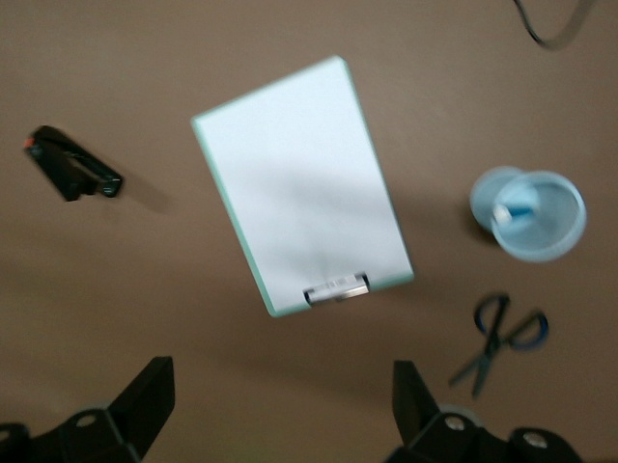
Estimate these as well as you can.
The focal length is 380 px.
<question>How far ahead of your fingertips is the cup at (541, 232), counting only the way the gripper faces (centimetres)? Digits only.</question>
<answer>27</answer>
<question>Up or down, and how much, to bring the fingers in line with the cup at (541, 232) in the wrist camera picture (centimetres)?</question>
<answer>up: 3</answer>
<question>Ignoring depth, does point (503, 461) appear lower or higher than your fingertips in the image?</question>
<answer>lower</answer>
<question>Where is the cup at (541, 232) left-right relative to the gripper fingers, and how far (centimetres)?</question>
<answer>right: 28</answer>
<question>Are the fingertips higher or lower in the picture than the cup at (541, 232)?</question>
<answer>lower</answer>
